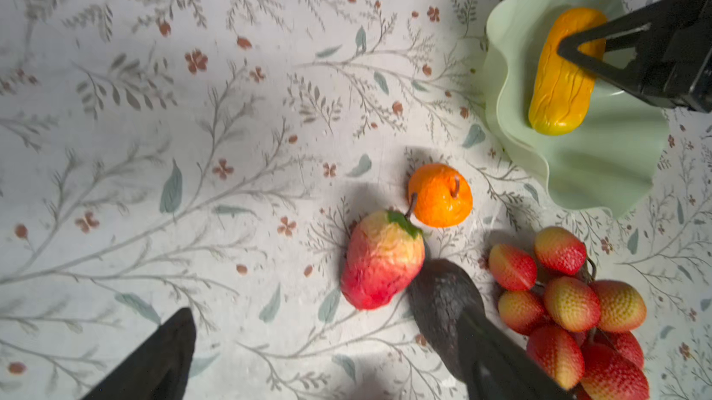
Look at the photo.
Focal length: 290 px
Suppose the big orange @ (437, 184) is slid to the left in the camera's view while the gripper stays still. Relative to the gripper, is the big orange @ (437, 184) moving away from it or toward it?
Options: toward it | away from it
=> toward it
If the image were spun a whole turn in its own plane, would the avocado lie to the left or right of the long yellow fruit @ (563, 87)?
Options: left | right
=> left
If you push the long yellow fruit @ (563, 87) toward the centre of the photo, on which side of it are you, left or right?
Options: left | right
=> right
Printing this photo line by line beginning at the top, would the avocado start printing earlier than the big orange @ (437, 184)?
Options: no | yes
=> no
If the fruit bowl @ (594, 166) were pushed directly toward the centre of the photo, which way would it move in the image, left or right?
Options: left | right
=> left
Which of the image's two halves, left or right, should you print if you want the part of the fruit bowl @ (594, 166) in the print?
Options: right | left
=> right
